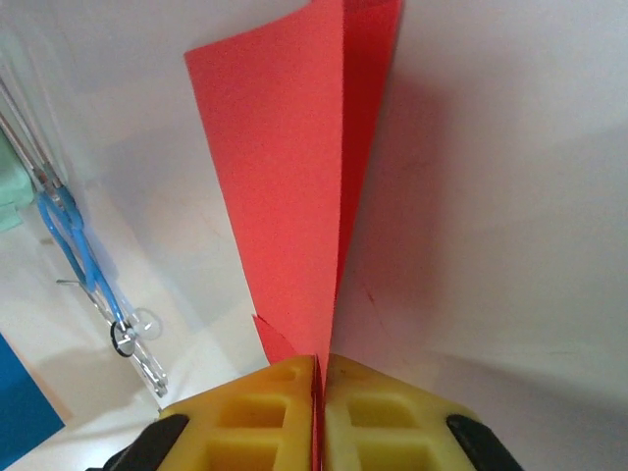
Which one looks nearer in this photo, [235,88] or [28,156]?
[235,88]

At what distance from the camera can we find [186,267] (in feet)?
0.706

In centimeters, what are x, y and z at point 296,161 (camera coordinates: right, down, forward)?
(-0.4, -1.9, 9.8)

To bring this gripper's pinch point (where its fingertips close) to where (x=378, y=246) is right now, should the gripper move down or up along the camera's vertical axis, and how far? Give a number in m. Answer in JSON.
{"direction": "up", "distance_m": 0.031}

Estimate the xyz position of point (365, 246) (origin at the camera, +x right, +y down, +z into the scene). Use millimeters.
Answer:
(14, 3, 104)

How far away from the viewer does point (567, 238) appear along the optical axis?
0.066 meters

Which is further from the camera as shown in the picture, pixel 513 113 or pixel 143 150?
pixel 143 150

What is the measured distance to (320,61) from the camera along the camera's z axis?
0.078 meters

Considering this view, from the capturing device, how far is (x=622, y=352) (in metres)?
0.069

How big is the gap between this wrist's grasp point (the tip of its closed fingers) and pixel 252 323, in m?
0.098

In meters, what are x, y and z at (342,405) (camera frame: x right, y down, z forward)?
(0.005, 0.030, 0.067)

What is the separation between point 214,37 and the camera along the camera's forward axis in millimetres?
106

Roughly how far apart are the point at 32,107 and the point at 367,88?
1.068ft

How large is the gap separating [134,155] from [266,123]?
11.7cm

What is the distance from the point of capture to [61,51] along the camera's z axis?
0.194 m

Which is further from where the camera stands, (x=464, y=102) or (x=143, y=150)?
(x=143, y=150)

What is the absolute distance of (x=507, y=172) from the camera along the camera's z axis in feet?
0.224

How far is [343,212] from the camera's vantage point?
9.5 centimetres

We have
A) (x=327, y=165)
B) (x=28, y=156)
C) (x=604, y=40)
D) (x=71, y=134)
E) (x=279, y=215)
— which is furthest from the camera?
(x=28, y=156)

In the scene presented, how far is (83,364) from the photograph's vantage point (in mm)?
661

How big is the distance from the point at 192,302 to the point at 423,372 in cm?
16.8

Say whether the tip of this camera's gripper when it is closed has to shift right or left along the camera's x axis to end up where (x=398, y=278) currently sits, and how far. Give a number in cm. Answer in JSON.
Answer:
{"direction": "right", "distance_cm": 2.1}

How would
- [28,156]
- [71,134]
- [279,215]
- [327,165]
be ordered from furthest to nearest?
[28,156] > [71,134] > [279,215] > [327,165]

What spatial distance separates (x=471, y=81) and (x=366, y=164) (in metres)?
0.029

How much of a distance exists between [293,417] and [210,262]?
13.3 cm

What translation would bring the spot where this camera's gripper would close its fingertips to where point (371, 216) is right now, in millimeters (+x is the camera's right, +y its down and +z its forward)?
(14, -38, 3)

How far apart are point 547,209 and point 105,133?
21.3 centimetres
